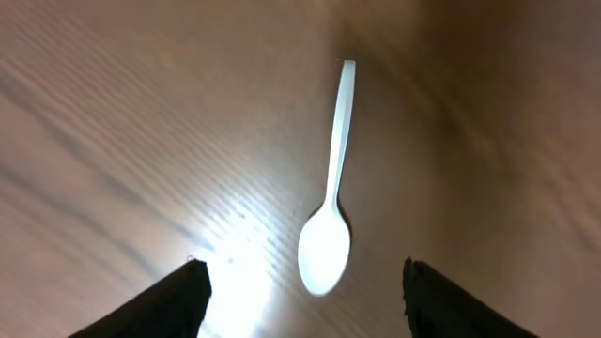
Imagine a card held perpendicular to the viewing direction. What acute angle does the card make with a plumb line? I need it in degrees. 80°.
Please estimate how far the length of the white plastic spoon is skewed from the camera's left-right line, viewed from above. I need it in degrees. 83°.
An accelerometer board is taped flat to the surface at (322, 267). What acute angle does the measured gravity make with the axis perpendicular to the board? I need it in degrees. 8°.
